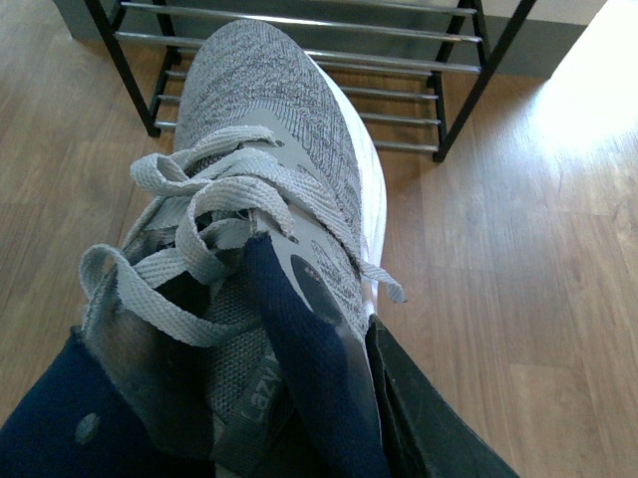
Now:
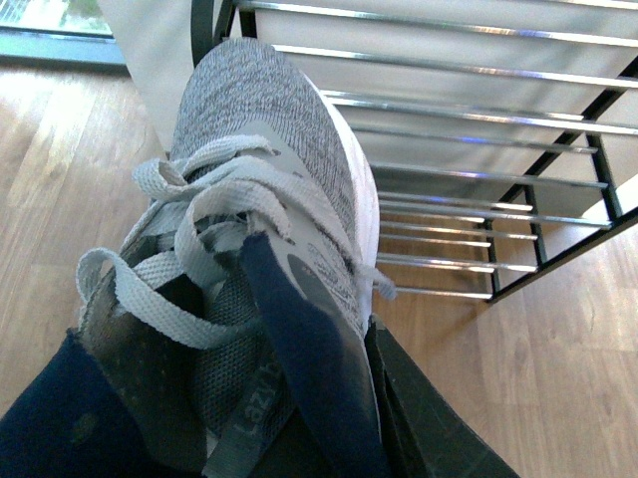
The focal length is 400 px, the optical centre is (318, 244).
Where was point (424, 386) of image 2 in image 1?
on the gripper
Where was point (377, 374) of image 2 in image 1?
on the gripper
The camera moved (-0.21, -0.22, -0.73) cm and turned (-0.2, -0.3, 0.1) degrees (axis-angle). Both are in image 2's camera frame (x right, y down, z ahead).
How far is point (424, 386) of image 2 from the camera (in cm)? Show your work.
Match in image 1: it moves with the camera, so can't triangulate
Estimated depth ≈ 7.3 cm
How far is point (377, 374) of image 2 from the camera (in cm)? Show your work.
Match in image 1: it moves with the camera, so can't triangulate
Estimated depth ≈ 7.5 cm
